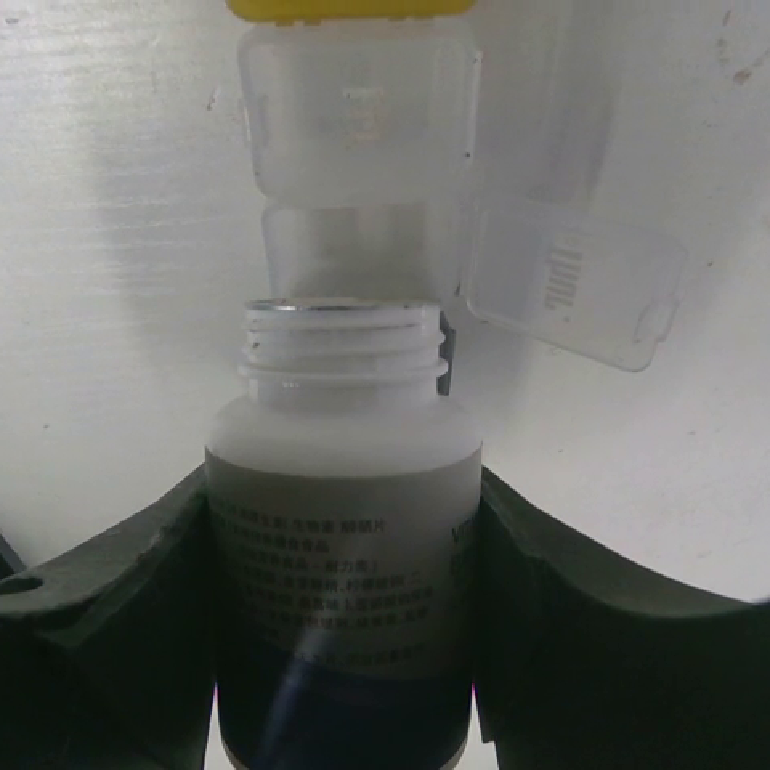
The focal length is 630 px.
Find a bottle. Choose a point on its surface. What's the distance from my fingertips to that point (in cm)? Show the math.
Where the fingertips would meet: at (346, 463), depth ≈ 14.9 cm
Bottle: at (344, 469), depth ≈ 9.4 cm
Ahead = object depth - fingertip depth = 9.4 - 14.9 = -5.5 cm
Right of the fingertips ≈ 0.0 cm
Down from the fingertips ≈ -0.6 cm
Distance = sqrt(ahead^2 + right^2 + down^2) = sqrt((-5.5)^2 + 0.0^2 + (-0.6)^2) = 5.5 cm
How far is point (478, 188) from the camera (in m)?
0.139
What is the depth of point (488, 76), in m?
0.124
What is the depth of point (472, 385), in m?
0.179
